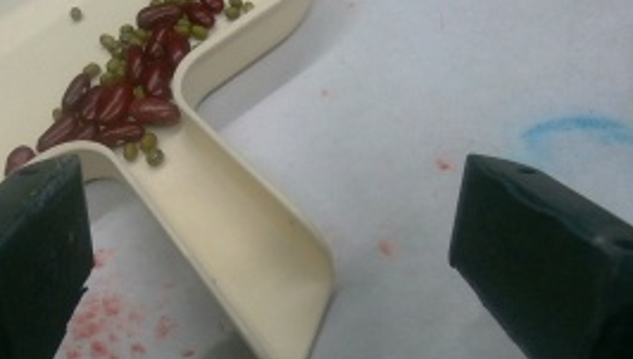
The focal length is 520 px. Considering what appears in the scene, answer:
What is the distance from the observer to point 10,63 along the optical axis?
0.585 feet

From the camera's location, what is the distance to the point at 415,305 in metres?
0.126

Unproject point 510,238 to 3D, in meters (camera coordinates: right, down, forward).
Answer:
(0.032, 0.010, 0.090)

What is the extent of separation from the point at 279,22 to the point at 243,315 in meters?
0.092

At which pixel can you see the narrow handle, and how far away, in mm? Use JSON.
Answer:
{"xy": [253, 257], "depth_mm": 134}

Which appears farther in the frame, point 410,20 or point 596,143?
point 410,20

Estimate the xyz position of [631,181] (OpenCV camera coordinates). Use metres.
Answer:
(0.078, 0.001, 0.141)

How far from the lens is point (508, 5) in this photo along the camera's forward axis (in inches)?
6.89

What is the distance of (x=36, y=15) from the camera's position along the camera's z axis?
0.621ft

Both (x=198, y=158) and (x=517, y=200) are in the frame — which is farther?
(x=198, y=158)

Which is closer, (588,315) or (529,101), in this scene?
(588,315)

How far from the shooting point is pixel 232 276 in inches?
5.20

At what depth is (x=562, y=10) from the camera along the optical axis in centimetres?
17.2

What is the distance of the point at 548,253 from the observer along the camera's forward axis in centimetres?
8.2

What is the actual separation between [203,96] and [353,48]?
0.163 feet

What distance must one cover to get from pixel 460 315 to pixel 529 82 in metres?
0.073

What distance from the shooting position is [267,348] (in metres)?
0.122
